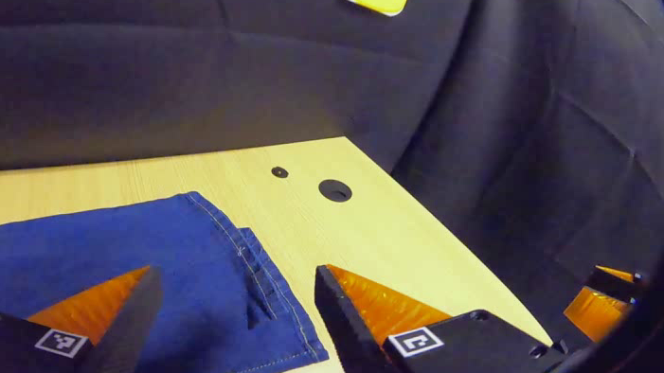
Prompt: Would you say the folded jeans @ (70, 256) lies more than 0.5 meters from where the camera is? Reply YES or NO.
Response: NO

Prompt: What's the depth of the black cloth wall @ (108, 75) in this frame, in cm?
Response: about 22.1 centimeters

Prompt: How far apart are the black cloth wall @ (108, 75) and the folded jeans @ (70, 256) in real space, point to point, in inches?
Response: about 9.0 inches

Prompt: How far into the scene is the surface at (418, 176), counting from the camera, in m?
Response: about 0.863 meters

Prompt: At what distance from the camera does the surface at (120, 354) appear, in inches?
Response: about 2.7 inches

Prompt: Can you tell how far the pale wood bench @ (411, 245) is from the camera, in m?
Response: about 0.478 meters

